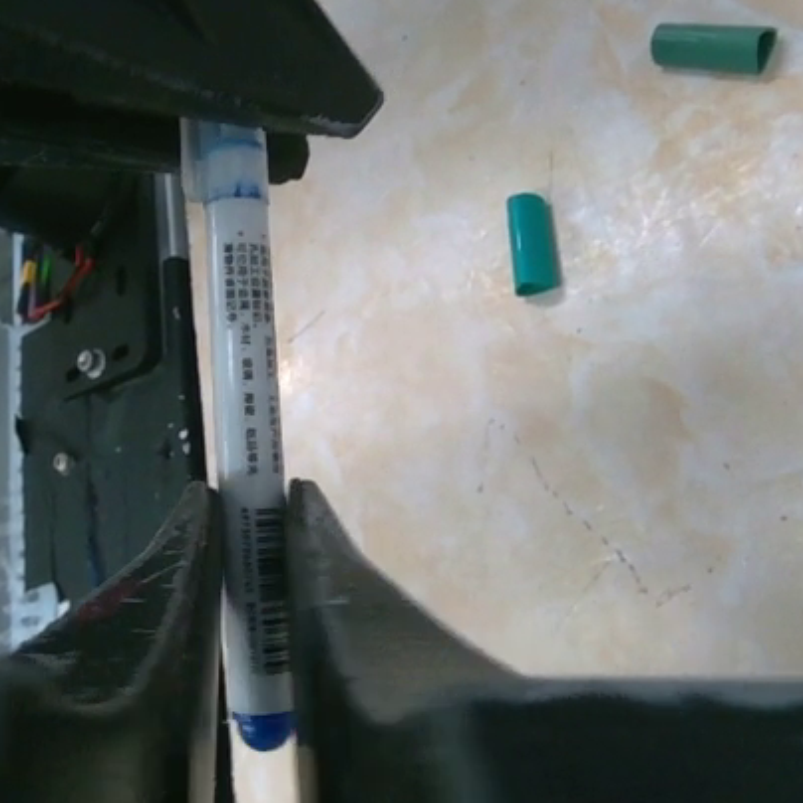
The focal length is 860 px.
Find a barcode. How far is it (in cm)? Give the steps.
Position in the image: (267, 517)
Edges: (266, 509), (271, 674)
Apparent span = √((271 - 266)² + (674 - 509)²) = 165 px
Real span ≈ 2.6 cm
Distance = focal length · real span / apparent span = 860 · 2.6 / 165 = 13.6 cm
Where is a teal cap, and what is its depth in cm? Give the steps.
Position in the image: (537, 273)
Edges: (523, 193), (540, 293)
Apparent span = √((540 - 523)² + (293 - 193)²) = 101 px
Real span ≈ 3.2 cm
Distance = focal length · real span / apparent span = 860 · 3.2 / 101 = 27.2 cm
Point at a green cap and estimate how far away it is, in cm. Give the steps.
Position in the image: (706, 48)
Edges: (650, 47), (771, 51)
Apparent span = √((771 - 650)² + (51 - 47)²) = 121 px
Real span ≈ 3.1 cm
Distance = focal length · real span / apparent span = 860 · 3.1 / 121 = 22.0 cm
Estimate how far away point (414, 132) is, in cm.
31.0
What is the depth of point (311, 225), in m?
0.34
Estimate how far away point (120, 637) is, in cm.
8.1
